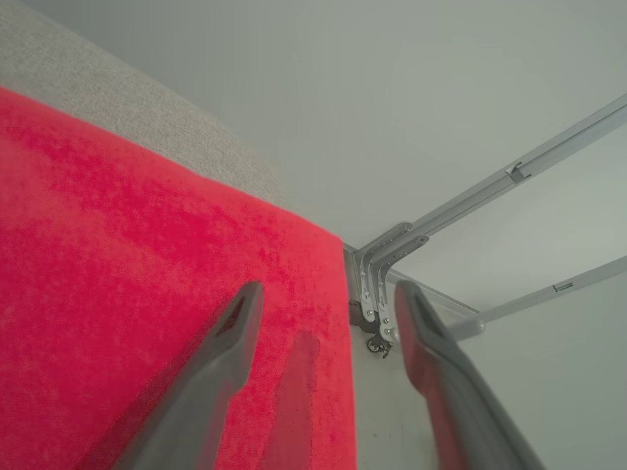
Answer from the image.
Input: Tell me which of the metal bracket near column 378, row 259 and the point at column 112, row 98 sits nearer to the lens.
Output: The point at column 112, row 98.
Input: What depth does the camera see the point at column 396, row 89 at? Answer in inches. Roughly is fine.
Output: Approximately 22 inches.
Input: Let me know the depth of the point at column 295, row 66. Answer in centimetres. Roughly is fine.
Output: Approximately 52 centimetres.
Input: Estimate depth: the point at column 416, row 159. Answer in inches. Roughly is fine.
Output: Approximately 26 inches.
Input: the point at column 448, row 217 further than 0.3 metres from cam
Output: Yes.
